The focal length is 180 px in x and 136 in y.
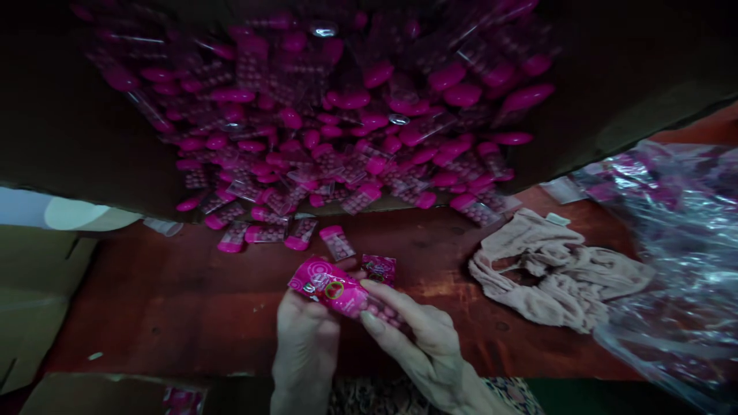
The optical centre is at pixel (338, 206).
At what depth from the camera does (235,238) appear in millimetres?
317

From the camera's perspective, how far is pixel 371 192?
288 millimetres

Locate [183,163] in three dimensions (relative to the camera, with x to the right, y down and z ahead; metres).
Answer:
(-0.272, -0.100, 0.318)

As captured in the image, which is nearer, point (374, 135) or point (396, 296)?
point (396, 296)

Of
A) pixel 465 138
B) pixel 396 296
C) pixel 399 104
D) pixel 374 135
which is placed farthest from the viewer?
pixel 374 135

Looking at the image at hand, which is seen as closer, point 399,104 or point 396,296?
point 396,296

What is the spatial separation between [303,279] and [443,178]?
0.27 meters

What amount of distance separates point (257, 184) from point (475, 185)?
1.231 feet

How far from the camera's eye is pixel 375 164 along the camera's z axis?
268 millimetres

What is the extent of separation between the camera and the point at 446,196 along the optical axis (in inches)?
11.95

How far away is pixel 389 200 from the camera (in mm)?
313

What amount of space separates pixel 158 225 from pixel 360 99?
1.515 feet

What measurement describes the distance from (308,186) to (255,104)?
0.18 metres

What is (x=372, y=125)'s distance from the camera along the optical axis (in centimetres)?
27.2

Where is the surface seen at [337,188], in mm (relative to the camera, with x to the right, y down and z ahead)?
(-1, -43, 327)

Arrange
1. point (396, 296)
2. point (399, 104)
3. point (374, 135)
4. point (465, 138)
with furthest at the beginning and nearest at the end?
1. point (374, 135)
2. point (465, 138)
3. point (399, 104)
4. point (396, 296)

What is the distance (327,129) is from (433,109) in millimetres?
158

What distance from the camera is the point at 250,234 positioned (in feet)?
1.03

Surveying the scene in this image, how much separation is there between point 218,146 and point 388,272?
0.36 m

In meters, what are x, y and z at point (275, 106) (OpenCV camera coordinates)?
(-0.094, -0.198, 0.272)

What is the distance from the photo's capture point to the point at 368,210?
315 mm

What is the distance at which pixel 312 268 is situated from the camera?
16.8 cm
